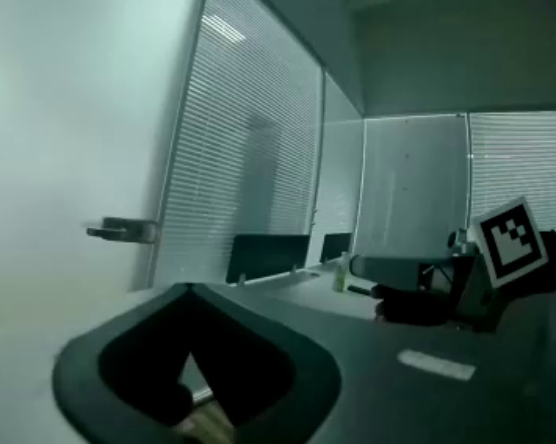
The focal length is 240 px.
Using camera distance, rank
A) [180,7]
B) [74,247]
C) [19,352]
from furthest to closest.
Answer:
[180,7] → [74,247] → [19,352]

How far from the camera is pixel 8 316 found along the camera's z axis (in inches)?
15.38

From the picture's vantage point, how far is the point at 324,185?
188.6 cm

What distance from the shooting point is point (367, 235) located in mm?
2705

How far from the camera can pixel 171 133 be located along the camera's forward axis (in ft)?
2.368

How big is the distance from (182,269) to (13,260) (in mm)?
601

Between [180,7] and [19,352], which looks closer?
[19,352]

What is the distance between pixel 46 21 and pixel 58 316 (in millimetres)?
932

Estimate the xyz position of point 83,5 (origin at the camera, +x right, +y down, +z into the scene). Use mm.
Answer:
(-530, -647, 345)

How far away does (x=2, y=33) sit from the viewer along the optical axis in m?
0.193

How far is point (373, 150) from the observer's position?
2.678 meters

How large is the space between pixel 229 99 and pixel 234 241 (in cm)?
64.3

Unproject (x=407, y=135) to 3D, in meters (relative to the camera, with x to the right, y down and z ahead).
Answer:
(1.450, -0.854, 2.489)

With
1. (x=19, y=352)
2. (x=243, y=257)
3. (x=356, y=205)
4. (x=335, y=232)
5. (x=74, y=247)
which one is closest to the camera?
(x=19, y=352)

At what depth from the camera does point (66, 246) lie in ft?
1.680

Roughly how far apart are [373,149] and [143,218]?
262.2 cm

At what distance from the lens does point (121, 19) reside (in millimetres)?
459

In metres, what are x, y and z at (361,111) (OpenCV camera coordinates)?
(0.970, -1.151, 2.511)

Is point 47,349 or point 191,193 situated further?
point 191,193

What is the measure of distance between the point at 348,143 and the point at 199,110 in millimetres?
1792

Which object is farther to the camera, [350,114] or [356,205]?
[356,205]

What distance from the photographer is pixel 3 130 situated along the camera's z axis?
0.955 ft

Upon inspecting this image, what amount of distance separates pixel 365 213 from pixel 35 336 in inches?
111.36
